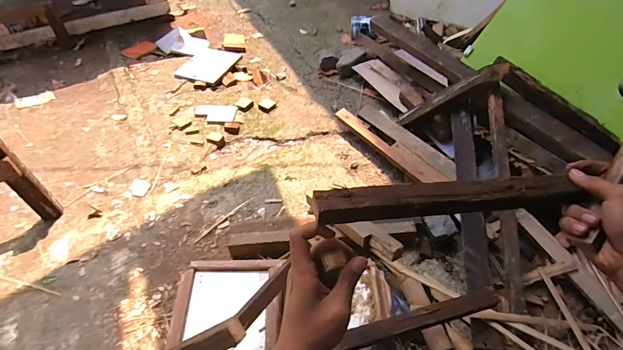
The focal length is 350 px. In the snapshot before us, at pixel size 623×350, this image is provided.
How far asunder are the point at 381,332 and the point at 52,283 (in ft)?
3.155

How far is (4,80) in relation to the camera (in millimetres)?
1820

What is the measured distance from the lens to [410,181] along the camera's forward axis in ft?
3.938

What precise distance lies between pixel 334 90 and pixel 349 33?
51.2cm

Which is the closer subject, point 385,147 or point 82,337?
point 82,337

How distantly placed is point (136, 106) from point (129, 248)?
75.5cm

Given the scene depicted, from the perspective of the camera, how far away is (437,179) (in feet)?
3.596

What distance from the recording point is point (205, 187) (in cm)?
123.9

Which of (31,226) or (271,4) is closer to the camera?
(31,226)

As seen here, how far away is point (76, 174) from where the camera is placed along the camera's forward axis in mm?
1321

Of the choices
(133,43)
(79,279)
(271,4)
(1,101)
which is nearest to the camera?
(79,279)

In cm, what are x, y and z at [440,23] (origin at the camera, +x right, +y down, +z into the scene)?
(62.4, -73.2, 171.9)

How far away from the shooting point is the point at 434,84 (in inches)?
52.82

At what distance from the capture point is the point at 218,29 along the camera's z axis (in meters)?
2.079

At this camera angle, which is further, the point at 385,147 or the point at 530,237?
the point at 385,147

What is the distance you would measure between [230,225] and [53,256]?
0.538 m

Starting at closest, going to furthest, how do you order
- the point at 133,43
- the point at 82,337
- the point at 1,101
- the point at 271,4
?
the point at 82,337 < the point at 1,101 < the point at 133,43 < the point at 271,4

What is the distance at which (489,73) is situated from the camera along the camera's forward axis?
40.75 inches

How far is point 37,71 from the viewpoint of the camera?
1882 millimetres

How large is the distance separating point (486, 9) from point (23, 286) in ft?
6.250

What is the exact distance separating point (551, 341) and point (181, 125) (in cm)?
139.8

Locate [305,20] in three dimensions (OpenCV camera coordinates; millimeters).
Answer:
(-36, -908, 2083)

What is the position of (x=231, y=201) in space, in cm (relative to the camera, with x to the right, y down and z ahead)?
(-26.7, 9.0, 117.9)
